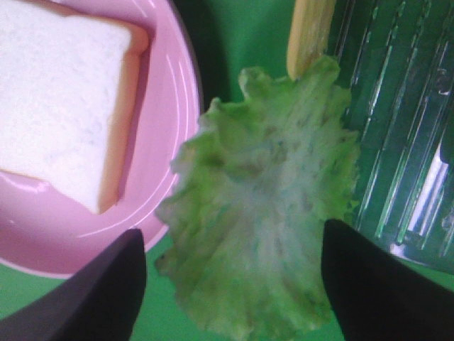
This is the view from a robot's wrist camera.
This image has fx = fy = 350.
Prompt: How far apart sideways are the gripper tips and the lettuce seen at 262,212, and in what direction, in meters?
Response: 0.015 m right

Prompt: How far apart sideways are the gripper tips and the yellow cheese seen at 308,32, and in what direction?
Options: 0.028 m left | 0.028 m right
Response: 0.028 m right

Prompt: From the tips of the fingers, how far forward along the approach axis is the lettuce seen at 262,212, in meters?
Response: 0.024 m

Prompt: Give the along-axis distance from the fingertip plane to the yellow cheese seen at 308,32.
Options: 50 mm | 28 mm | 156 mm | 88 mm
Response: 28 mm

